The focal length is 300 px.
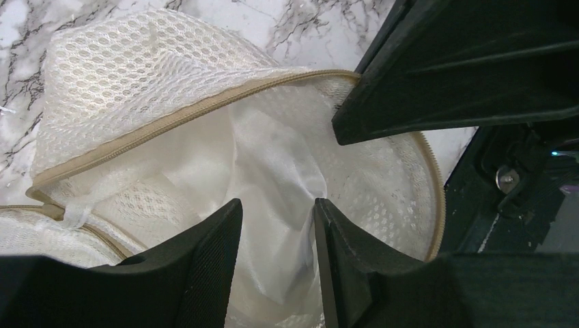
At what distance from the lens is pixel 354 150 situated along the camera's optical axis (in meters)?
0.136

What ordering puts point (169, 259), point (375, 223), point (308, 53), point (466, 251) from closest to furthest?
point (169, 259) → point (375, 223) → point (308, 53) → point (466, 251)

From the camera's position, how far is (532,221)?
0.298 m

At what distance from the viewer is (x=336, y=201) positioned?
0.152 meters

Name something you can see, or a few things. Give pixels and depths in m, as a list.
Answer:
- bra [273, 149]: 0.144 m

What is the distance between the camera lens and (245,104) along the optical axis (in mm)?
137

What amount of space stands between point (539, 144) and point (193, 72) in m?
0.350

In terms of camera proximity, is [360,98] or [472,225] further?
[472,225]

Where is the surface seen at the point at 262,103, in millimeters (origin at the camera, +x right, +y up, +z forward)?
(-13, 29, 134)

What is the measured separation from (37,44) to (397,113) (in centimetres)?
23.2

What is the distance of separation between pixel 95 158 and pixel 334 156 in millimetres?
102

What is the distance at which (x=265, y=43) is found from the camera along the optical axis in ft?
0.787

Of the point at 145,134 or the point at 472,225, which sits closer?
the point at 145,134

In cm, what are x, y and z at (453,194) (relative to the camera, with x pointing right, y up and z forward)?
(15.2, -2.5, 27.9)

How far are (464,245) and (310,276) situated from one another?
19.8cm

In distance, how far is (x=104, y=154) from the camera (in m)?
0.118

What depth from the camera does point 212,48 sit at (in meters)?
0.138

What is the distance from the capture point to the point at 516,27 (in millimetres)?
86
